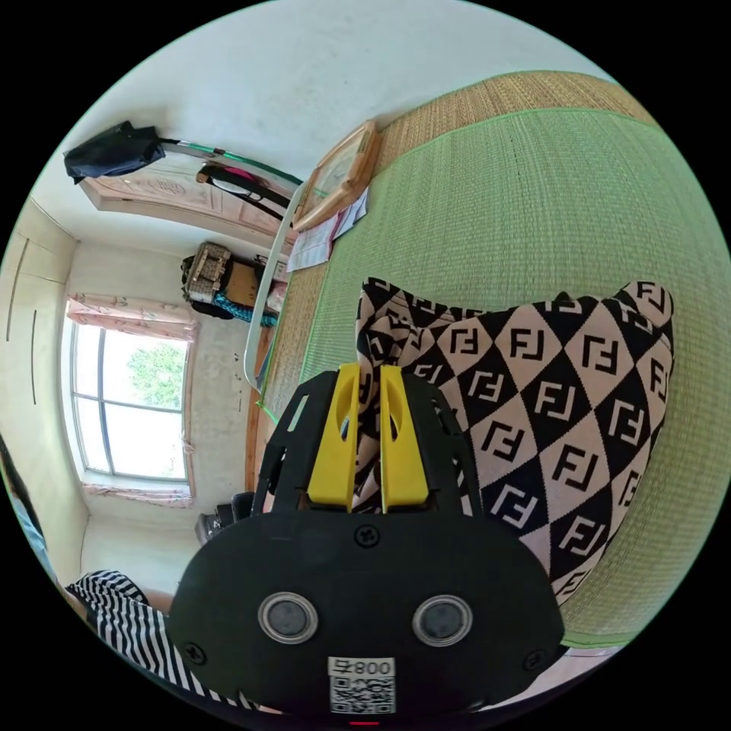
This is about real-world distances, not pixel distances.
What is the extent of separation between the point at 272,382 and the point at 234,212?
161.8cm

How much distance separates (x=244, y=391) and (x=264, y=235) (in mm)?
2163

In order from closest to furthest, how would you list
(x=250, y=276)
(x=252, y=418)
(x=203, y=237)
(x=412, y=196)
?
(x=412, y=196) < (x=203, y=237) < (x=250, y=276) < (x=252, y=418)

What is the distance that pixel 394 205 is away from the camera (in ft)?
1.417

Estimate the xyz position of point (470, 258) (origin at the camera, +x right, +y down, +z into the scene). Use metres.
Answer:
(0.159, -0.179, 0.287)

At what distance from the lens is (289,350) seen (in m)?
0.764

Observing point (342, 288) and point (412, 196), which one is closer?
point (412, 196)

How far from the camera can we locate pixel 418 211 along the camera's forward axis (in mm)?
374

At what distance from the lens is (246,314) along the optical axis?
2.282 meters

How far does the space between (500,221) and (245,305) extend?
2655 millimetres

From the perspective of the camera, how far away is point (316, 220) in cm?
69.6

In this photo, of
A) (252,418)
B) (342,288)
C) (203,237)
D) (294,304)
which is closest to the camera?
(342,288)

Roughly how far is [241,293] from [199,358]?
46.50 inches

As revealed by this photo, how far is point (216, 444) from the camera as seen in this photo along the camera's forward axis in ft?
8.820

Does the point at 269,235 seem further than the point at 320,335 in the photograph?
Yes

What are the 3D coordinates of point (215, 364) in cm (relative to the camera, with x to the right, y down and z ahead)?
(-217.1, -11.8, 258.0)

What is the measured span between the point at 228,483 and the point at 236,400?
1.487 meters

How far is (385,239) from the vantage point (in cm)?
44.1

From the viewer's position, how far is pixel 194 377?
2410 millimetres

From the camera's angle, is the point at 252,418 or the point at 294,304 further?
the point at 252,418

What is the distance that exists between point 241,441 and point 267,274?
2.973 metres

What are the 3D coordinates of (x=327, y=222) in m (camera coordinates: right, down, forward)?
(-0.157, -0.558, 0.676)

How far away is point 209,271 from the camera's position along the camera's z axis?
171.0 cm
